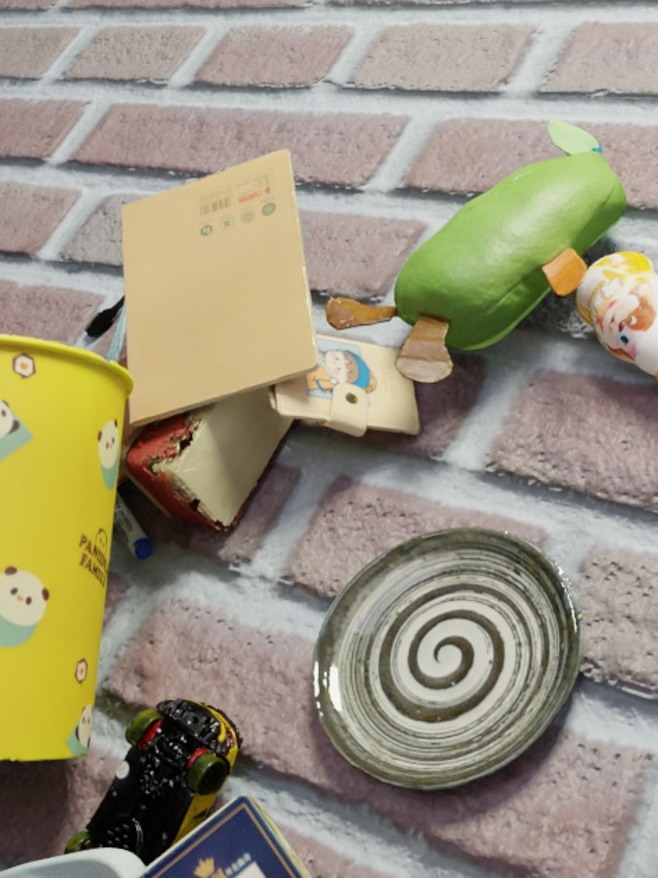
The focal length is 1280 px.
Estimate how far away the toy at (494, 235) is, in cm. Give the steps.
Edge pixels: (335, 328), (583, 131)
Actual size ≈ 23.6 cm
Apparent size = sqrt((583 - 335)^2 + (328 - 131)^2) = 317 px
Depth = focal length * actual size / apparent size = 1280 * 23.6 / 317 = 95.3 cm
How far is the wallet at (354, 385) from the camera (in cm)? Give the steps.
Edge pixels: (270, 389), (419, 419)
Actual size ≈ 11.1 cm
Apparent size = sqrt((419 - 270)^2 + (419 - 389)^2) = 152 px
Depth = focal length * actual size / apparent size = 1280 * 11.1 / 152 = 93.5 cm
